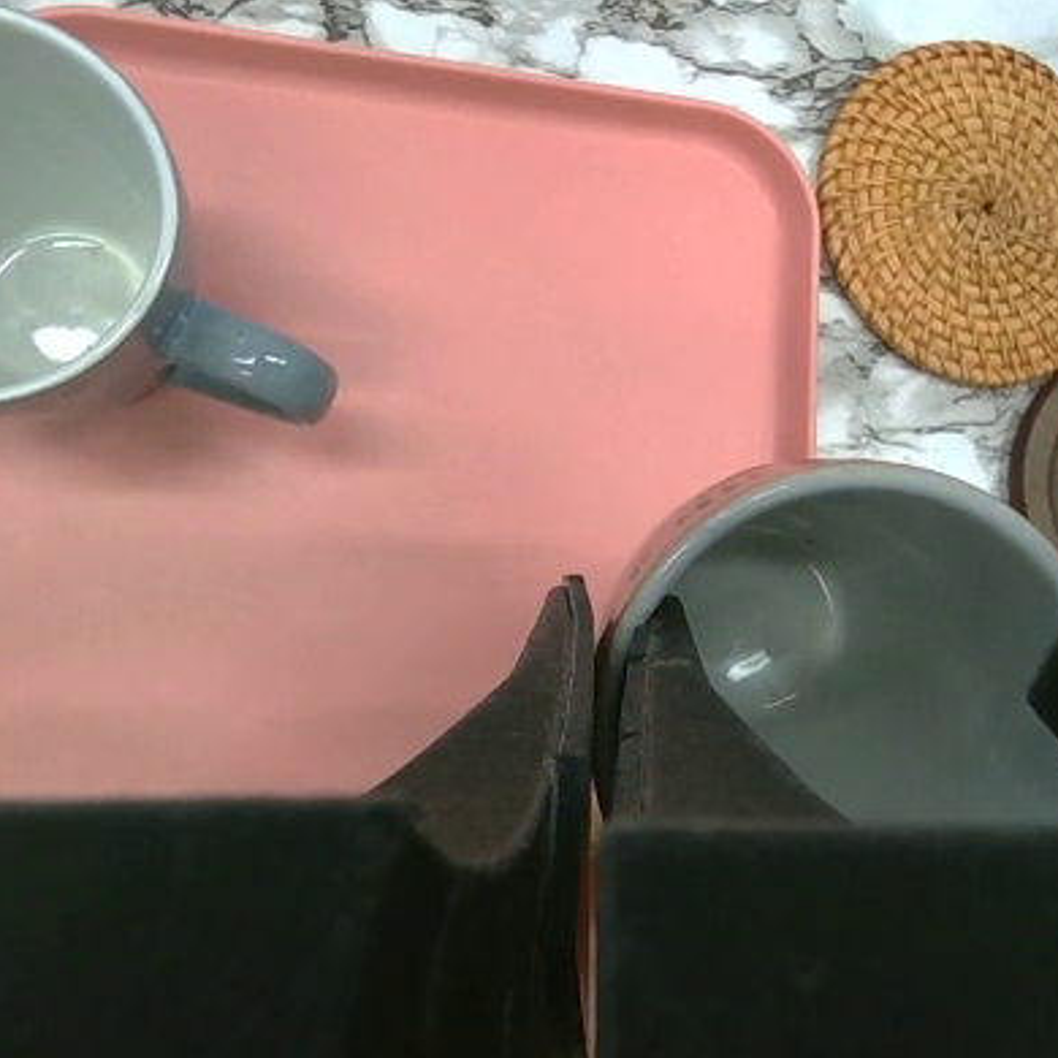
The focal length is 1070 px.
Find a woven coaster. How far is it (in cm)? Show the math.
Pixel: (975, 202)
Edge pixels: (973, 44), (973, 383)
Span in the image = 383 - 44 = 339 px
True span ~ 10.6 cm
Distance from the camera = focal length * true span / span in the image = 1070 * 10.6 / 339 = 33.5 cm
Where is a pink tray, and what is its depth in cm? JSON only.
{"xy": [180, 595], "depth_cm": 25.8}
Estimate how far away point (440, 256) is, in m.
0.281
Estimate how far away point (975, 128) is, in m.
0.326
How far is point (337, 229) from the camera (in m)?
0.274
